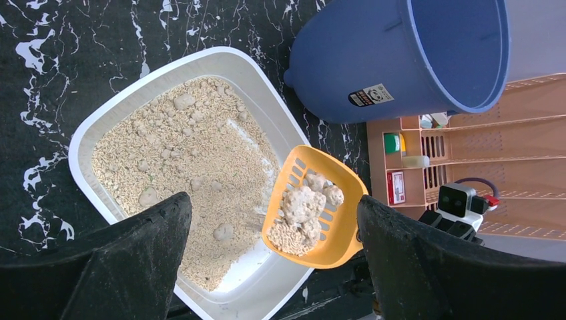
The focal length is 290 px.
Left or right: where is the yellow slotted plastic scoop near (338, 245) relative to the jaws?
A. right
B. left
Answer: A
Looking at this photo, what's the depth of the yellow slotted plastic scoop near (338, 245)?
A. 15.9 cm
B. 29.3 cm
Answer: B
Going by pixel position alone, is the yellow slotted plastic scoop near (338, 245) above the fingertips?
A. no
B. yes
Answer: A
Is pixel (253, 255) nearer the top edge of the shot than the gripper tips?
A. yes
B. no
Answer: B
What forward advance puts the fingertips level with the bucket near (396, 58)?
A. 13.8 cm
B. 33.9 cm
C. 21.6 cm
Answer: C
